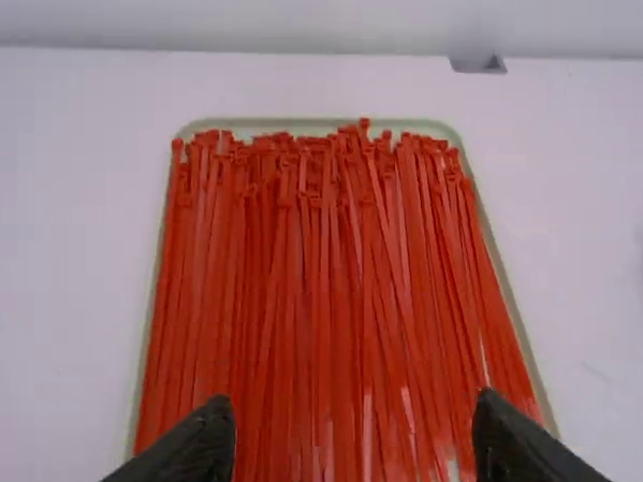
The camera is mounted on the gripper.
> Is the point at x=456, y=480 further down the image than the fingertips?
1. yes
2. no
1
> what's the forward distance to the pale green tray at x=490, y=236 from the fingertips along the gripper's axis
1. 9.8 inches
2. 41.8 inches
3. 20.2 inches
1
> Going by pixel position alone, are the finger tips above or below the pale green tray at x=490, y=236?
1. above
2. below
2
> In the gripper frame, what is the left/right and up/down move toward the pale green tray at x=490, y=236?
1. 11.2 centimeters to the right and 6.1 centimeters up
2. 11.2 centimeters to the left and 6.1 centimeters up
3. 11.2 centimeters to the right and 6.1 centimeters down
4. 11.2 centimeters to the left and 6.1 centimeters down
3
